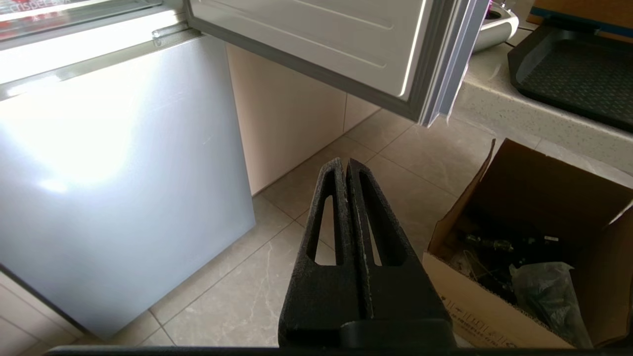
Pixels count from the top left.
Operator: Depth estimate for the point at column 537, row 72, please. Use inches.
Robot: 19.5 inches
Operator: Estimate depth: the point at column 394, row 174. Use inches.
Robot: 58.9 inches
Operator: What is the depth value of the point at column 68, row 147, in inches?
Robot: 24.3 inches
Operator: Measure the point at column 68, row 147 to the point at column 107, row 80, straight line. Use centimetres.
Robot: 15.1 centimetres
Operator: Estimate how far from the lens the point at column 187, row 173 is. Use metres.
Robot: 0.864 metres
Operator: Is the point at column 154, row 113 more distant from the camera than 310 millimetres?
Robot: yes
